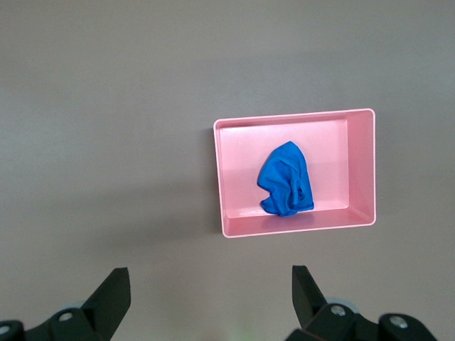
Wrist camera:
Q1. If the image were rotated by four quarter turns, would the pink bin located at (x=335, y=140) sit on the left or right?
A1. right

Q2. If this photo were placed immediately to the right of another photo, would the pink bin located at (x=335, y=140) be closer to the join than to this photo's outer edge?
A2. no

